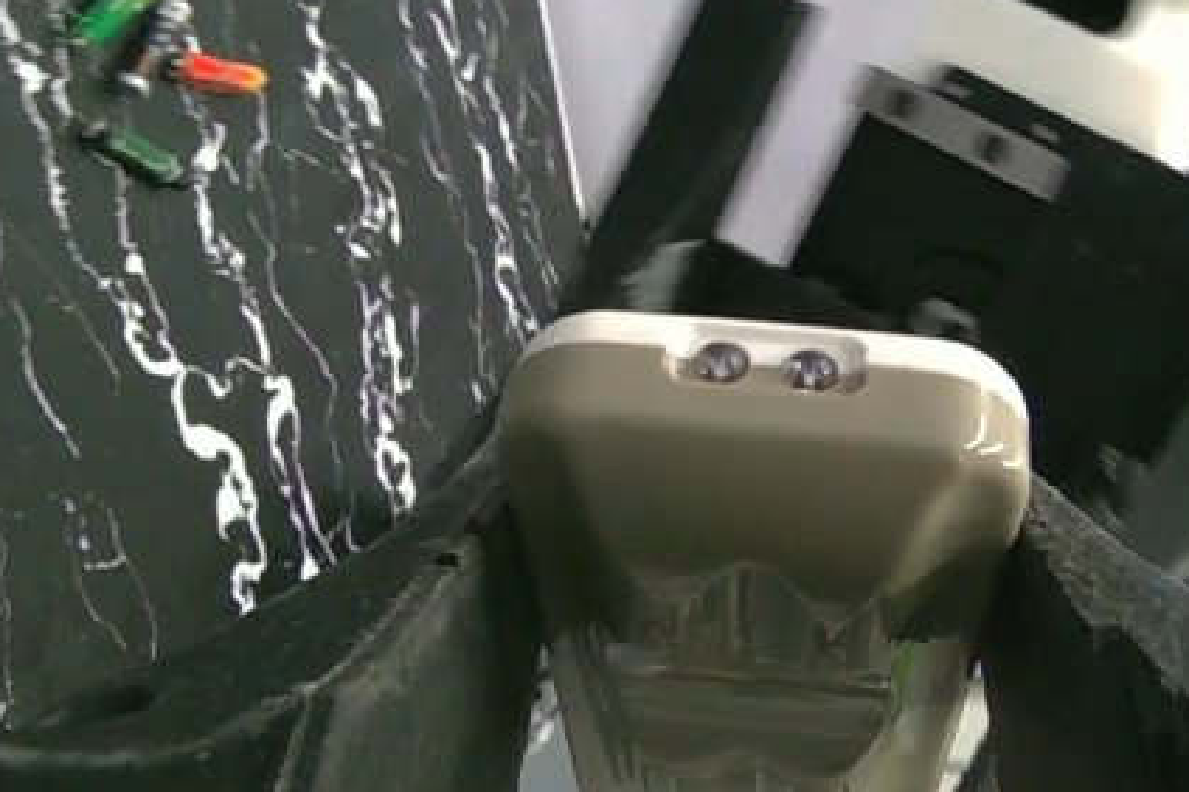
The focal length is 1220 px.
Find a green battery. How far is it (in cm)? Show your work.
Pixel: (111, 139)
Endpoints: (80, 121), (184, 183)
Span in the image = √((184 − 80)² + (183 − 121)²) = 121 px
Actual span ≈ 3.8 cm
Depth = focal length × actual span / span in the image = 1220 × 3.8 / 121 = 38.3 cm
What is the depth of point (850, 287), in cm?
24.3
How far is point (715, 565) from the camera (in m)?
0.114
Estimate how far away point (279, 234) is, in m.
0.486
